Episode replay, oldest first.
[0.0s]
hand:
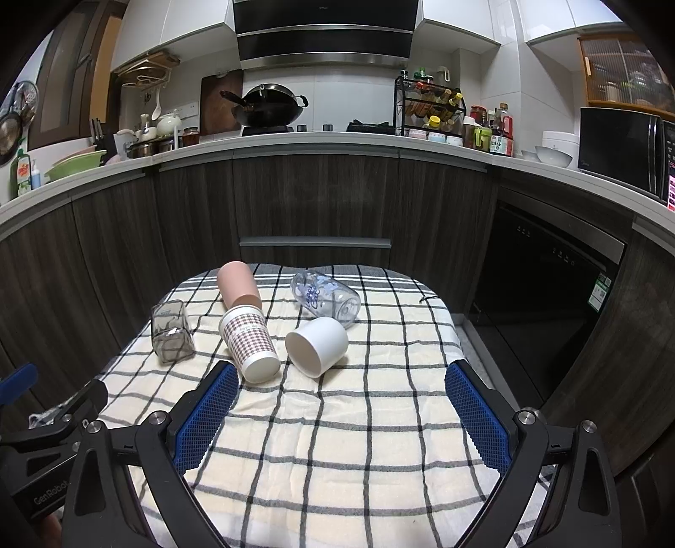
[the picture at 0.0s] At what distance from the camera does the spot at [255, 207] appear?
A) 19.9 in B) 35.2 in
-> B
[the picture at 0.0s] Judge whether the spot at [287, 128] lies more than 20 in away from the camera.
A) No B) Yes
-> B
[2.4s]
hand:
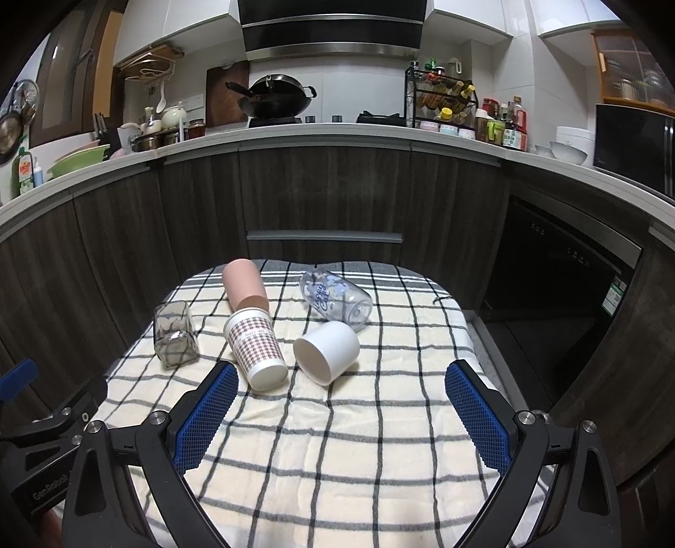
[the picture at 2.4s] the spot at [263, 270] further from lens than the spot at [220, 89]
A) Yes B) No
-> B
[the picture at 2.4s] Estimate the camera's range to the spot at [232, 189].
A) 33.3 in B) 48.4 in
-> A
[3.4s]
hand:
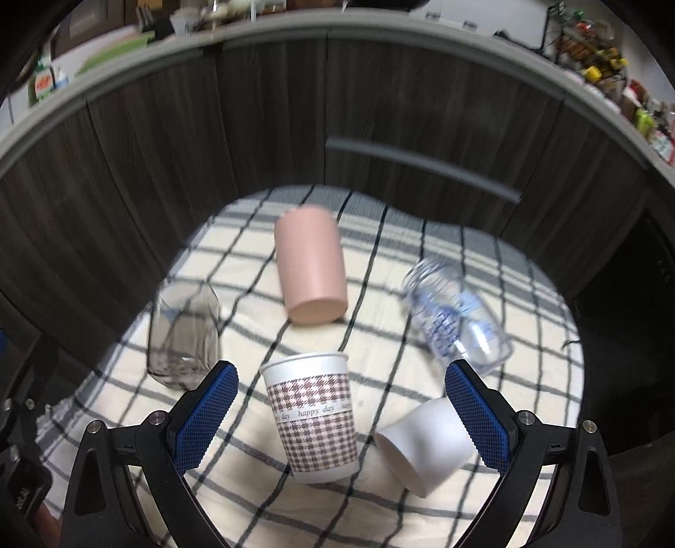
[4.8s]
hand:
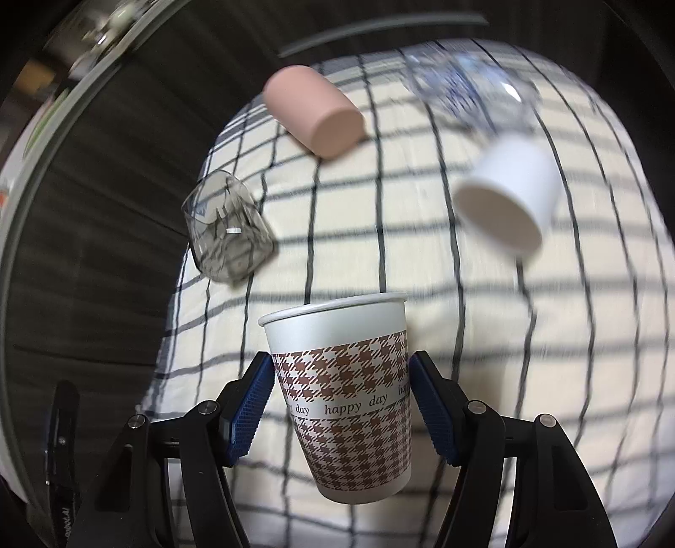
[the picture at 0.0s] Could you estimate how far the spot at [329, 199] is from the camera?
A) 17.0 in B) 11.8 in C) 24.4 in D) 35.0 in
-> D
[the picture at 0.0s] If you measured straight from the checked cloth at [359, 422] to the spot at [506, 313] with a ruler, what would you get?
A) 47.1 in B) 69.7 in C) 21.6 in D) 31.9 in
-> D
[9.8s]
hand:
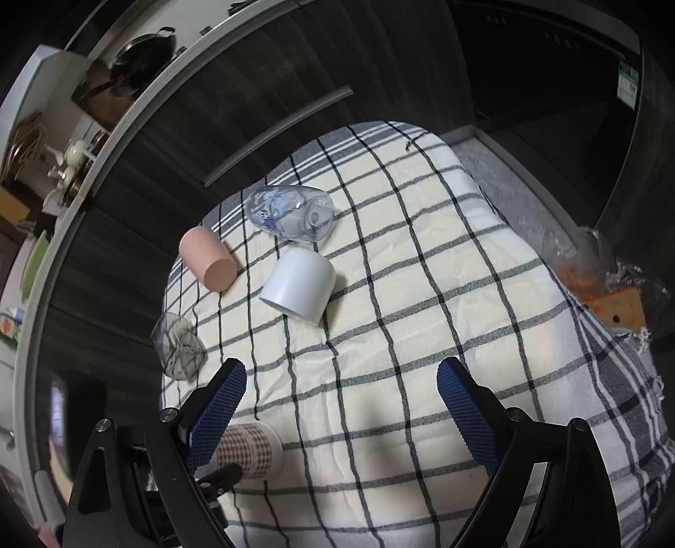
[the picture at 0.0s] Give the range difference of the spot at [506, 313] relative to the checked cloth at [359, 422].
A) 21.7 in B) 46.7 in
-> A
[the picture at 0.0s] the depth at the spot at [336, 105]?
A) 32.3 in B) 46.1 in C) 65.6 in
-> B
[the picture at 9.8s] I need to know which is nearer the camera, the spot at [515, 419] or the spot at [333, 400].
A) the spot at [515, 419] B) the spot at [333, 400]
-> A
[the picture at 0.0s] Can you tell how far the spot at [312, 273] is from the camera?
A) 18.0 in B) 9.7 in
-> A
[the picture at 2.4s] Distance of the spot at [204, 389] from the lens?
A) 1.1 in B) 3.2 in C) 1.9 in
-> B
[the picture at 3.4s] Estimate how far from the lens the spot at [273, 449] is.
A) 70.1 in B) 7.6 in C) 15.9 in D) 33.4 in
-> B
